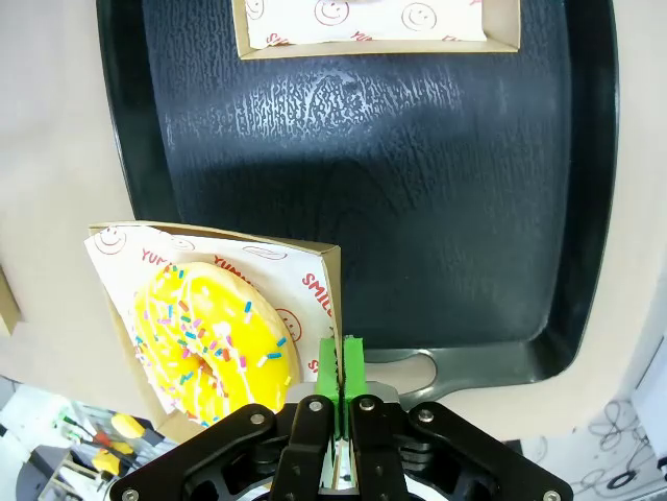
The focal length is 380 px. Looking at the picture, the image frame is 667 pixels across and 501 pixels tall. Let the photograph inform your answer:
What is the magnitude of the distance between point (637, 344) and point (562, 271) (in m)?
0.127

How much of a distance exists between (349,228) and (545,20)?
0.556 ft

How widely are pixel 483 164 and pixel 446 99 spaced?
0.137 feet

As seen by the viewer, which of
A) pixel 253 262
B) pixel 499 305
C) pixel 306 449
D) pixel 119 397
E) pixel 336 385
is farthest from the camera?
pixel 119 397

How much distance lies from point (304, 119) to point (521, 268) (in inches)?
6.35

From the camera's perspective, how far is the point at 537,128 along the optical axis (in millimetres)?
183

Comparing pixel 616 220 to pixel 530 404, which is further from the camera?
pixel 530 404

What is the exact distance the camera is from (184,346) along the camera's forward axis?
5.94 inches

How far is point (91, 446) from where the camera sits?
646 mm

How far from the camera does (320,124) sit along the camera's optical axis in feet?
0.660

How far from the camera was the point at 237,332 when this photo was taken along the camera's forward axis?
0.139 m

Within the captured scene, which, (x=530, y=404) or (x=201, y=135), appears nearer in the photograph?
(x=201, y=135)

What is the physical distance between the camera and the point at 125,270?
14.6 centimetres

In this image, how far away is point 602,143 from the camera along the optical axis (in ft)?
0.534

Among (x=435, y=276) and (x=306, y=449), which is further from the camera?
(x=435, y=276)

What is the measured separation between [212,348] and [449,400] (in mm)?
216

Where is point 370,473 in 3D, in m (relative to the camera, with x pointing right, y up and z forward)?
(0.007, -0.046, 0.073)

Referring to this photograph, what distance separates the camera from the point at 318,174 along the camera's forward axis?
0.214 meters

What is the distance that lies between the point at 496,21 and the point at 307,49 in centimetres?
9.3

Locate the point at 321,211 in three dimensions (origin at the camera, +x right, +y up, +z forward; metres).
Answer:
(-0.010, 0.028, 0.224)

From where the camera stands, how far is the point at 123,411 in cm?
37.1

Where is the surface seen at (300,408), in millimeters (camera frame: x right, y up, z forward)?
(-11, -42, 100)

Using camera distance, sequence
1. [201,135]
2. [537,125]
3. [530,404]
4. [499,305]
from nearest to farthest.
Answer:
[537,125]
[201,135]
[499,305]
[530,404]
